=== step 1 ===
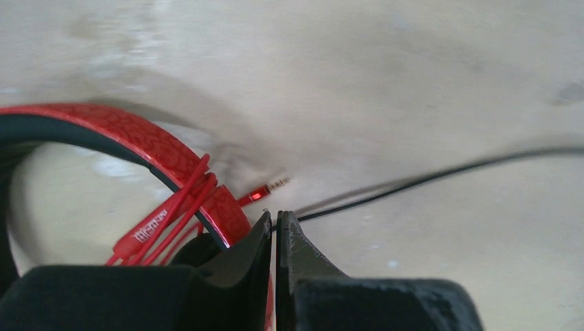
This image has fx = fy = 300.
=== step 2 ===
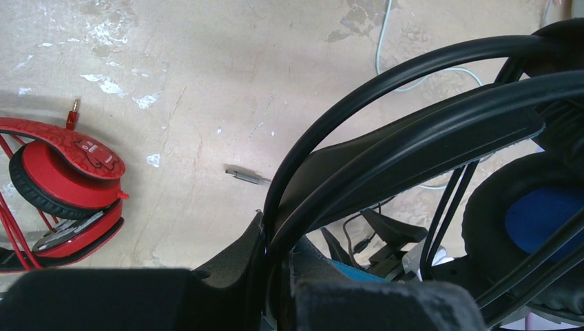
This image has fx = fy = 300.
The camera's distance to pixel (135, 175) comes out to 354mm.
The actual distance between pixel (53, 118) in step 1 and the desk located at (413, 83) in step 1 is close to 179mm.
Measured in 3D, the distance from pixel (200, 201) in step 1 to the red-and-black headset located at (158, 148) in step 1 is 30mm.
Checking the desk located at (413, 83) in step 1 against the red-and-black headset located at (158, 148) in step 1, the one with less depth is the red-and-black headset.
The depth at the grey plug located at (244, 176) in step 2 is 398mm.
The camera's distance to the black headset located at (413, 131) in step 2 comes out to 83mm.
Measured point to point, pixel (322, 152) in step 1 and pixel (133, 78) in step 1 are 111mm apart.
